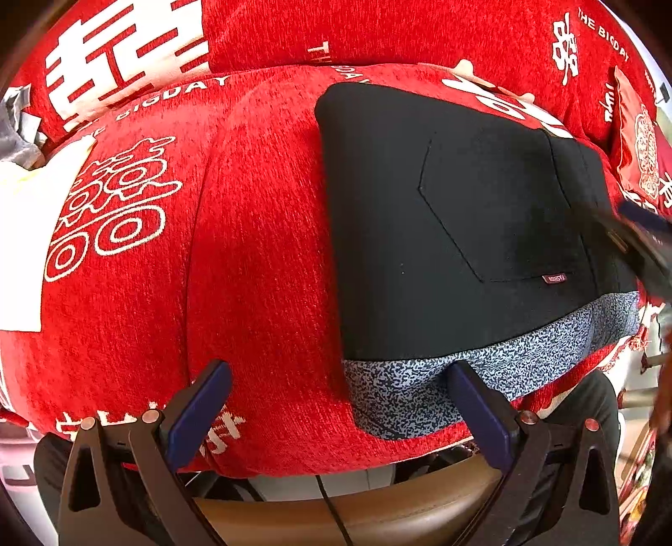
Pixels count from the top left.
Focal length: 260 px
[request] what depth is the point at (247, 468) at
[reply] 6.5 in
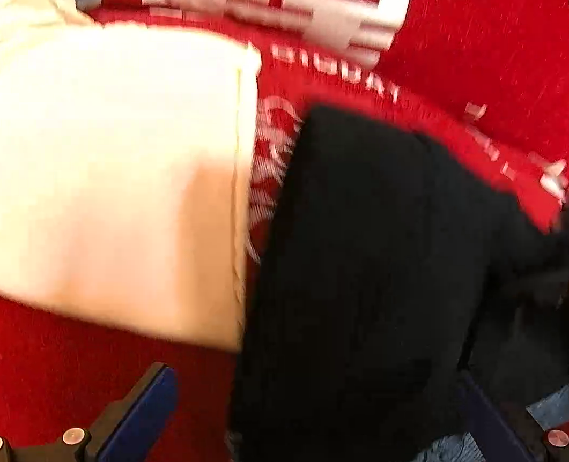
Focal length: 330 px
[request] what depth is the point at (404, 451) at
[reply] 5.4 in
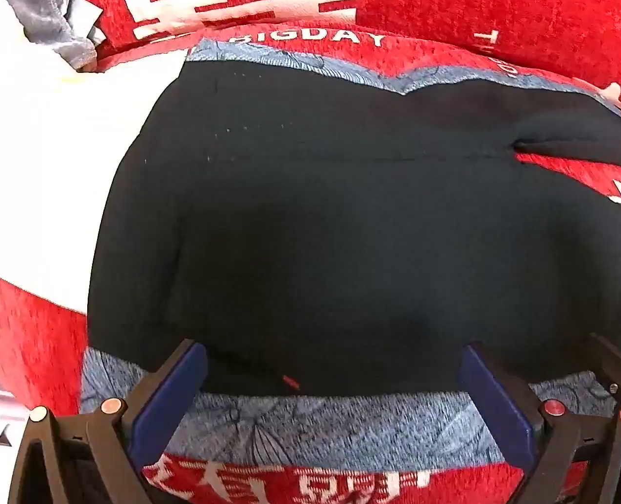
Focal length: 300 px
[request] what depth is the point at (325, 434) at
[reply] 5.7 in
